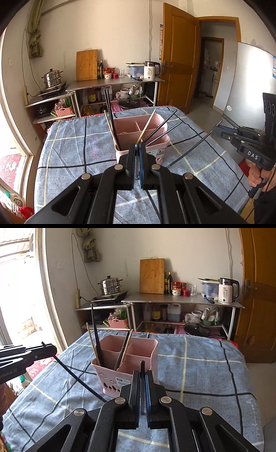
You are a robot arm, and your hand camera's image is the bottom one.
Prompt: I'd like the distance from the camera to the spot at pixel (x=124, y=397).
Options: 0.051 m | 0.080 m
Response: 0.080 m

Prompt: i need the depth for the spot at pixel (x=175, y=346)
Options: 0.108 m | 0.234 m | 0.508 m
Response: 0.508 m

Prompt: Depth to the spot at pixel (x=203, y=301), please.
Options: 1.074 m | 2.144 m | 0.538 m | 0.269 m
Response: 1.074 m

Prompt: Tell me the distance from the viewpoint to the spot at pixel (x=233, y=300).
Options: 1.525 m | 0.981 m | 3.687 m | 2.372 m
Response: 0.981 m

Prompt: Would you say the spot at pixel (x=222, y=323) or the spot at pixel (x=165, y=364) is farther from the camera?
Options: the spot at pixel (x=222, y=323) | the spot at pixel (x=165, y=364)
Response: the spot at pixel (x=222, y=323)

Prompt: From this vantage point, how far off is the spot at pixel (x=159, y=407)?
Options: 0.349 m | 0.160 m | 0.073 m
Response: 0.073 m

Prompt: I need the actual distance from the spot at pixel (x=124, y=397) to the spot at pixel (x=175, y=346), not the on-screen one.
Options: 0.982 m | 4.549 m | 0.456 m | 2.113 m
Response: 0.456 m

